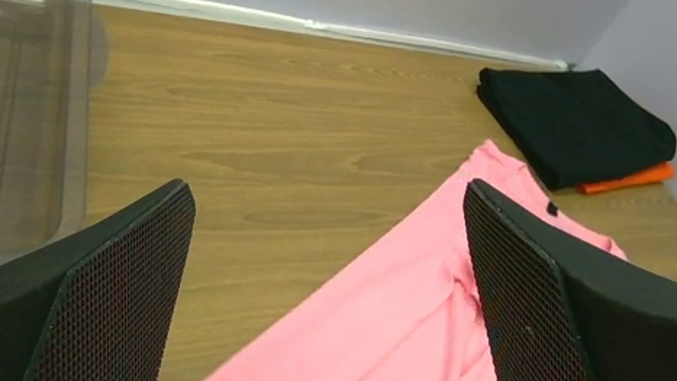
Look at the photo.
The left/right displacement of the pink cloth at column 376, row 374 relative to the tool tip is 2.8 cm to the right.
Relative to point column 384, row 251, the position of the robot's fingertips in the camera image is higher.
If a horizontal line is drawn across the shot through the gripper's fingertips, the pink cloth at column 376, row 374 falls below it.
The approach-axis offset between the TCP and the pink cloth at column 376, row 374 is 5.2 cm.
